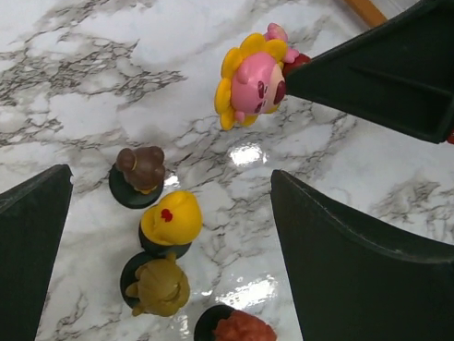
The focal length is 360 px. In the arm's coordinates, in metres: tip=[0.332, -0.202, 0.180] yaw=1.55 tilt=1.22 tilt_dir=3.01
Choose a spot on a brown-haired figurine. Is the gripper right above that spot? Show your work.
Brown-haired figurine: pixel (137, 176)
Going straight down, the gripper lands at: (119, 219)
Gap right in the image ≈ 0.004 m
Gap up in the image ≈ 0.025 m
Image right, in the arm's axes = (cos(yaw), sin(yaw)) = (cos(1.55), sin(1.55)) = (0.021, 1.000)
Image up, in the arm's axes = (-sin(yaw), cos(yaw)) = (-1.000, 0.021)
Move = gap right * image right + gap up * image up = 0.004 * (0.021, 1.000) + 0.025 * (-1.000, 0.021) = (-0.025, 0.005) m
New position = tip + move = (0.332, -0.202) + (-0.025, 0.005) = (0.307, -0.197) m
Length of the move = sqrt((-0.025)^2 + 0.005^2) = 0.025 m
Lined up (within 0.02 m)? 0.025 >= 0.02, so no
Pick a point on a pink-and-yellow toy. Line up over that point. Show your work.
Pink-and-yellow toy: pixel (251, 88)
Going straight down, the gripper lands at: (119, 219)
Gap right in the image ≈ 0.047 m
Gap up in the image ≈ 0.053 m
Image right, in the arm's axes = (cos(yaw), sin(yaw)) = (cos(1.55), sin(1.55)) = (0.021, 1.000)
Image up, in the arm's axes = (-sin(yaw), cos(yaw)) = (-1.000, 0.021)
Move = gap right * image right + gap up * image up = 0.047 * (0.021, 1.000) + 0.053 * (-1.000, 0.021) = (-0.052, 0.048) m
New position = tip + move = (0.332, -0.202) + (-0.052, 0.048) = (0.280, -0.154) m
Length of the move = sqrt((-0.052)^2 + 0.048^2) = 0.071 m
Lined up already (within 0.02 m)? 0.071 >= 0.02, so no
